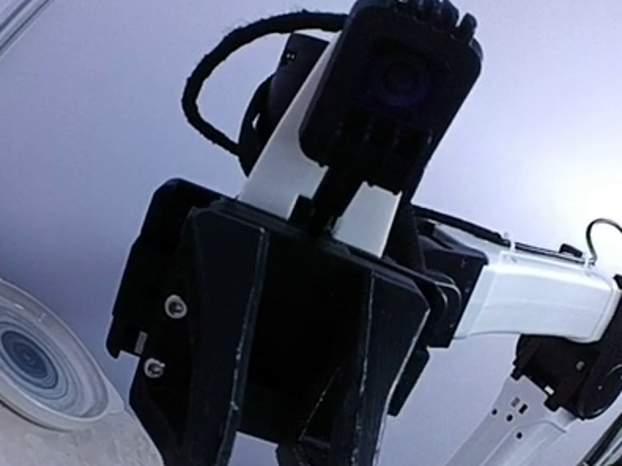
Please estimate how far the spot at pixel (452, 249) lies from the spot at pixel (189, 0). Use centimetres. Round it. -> 55
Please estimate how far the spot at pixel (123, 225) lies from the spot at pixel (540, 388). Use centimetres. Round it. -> 51
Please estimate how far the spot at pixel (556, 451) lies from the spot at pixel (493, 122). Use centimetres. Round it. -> 47
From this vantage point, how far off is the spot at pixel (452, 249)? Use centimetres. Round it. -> 29
